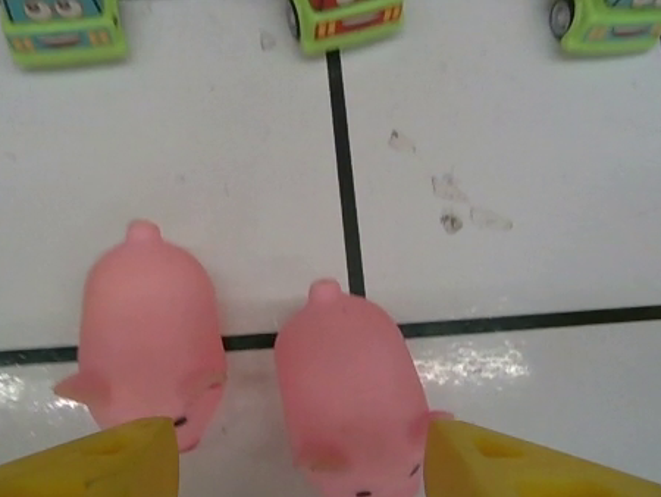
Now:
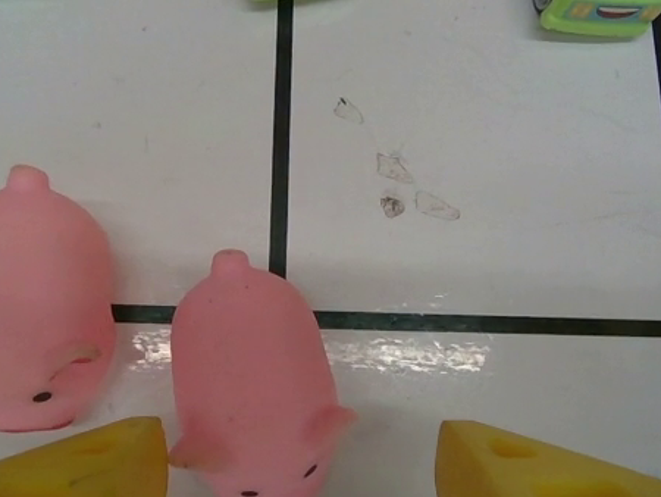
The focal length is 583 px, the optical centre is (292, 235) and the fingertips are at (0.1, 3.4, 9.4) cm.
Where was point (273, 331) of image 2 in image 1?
[374, 345]
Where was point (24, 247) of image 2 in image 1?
[151, 292]
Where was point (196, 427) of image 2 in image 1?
[312, 438]
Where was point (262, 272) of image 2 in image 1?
[349, 296]
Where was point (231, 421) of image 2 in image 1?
[343, 430]
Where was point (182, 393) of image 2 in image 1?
[293, 409]
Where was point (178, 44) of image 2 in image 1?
[243, 99]
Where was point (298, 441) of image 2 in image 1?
[400, 444]
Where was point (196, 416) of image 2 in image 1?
[310, 429]
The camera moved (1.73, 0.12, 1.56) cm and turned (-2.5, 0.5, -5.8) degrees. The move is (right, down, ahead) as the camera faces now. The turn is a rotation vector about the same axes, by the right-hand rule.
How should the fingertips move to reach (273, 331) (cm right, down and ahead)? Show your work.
Match in image 1: (374, 345)
Lens distortion: small
With the camera's turn undone = (374, 345) rotated by (2.5, -0.5, 5.8) degrees = (358, 326)
Disparity in x = 358 - 273 = 85 px
Pixels from centre = 358 - 292 = 66 px
Depth = (focal length * move right - pixels from centre * move ahead) / disparity = (583 * 1.73 - 66 * 1.56) / 85 = (1008.59 - 102.96) / 85 = 905.63 / 85 = 10.7 cm
Right of the camera = (x - centre x) * depth / focal length = (273 - 292) * 10.7 / 583 = -0.3 cm
Down from the camera = (y - centre y) * depth / focal length = (331 - 235) * 10.7 / 583 = 1.8 cm
Offset = (right, down, depth) - fingertips = (-0.3, 1.8, 10.7) - (0.1, 3.4, 9.4) = (-0.4, -1.6, 1.3) cm
If I closed now, would that point be between the fingertips? no
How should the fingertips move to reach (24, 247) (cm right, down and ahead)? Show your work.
Match in image 1: (151, 292)
Lens distortion: small
With the camera's turn undone = (151, 292) rotated by (2.5, -0.5, 5.8) degrees = (142, 252)
Disparity in x = 142 - 24 = 118 px
Pixels from centre = 142 - 292 = -150 px
Depth = (focal length * move right - pixels from centre * move ahead) / disparity = (583 * 1.73 - (-150) * 1.56) / 118 = (1008.59 - (-234)) / 118 = 1242.59 / 118 = 10.5 cm
Right of the camera = (x - centre x) * depth / focal length = (24 - 292) * 10.5 / 583 = -4.8 cm
Down from the camera = (y - centre y) * depth / focal length = (247 - 235) * 10.5 / 583 = 0.2 cm
Offset = (right, down, depth) - fingertips = (-4.8, 0.2, 10.5) - (0.1, 3.4, 9.4) = (-4.9, -3.2, 1.1) cm
If I closed now, would that point be between the fingertips? no
